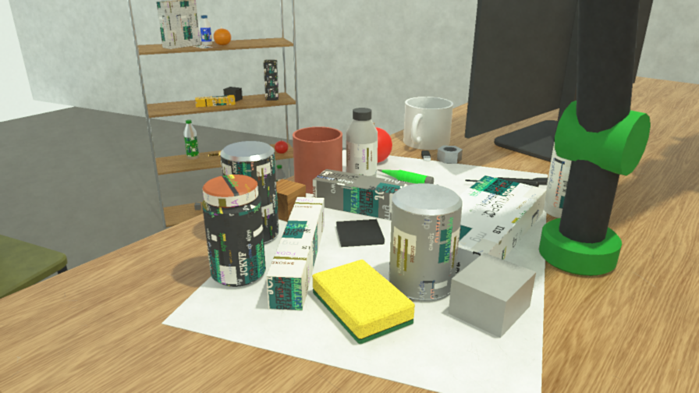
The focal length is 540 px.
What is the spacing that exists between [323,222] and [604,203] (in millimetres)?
345

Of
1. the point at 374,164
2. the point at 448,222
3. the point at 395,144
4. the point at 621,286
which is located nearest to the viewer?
the point at 448,222

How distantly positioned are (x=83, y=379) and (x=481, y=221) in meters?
0.463

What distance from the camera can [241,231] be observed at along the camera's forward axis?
57.4cm

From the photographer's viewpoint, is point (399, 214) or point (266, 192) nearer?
point (399, 214)

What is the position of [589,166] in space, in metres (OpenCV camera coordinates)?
(0.265, -0.033, 0.594)

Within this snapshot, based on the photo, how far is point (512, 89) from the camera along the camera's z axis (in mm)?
889

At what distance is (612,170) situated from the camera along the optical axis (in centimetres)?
58.1

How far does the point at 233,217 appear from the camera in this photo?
56.5cm

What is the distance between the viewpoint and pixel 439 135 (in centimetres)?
101.8

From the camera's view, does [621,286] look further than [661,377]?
Yes

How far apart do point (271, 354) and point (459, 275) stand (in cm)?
20.2

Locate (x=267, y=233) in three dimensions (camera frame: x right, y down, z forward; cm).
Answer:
(-10.5, 4.7, 68.6)

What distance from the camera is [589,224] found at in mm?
618

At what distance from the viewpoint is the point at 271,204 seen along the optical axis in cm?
67.7

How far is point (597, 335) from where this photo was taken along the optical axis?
0.533m

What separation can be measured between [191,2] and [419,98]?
1.801 meters

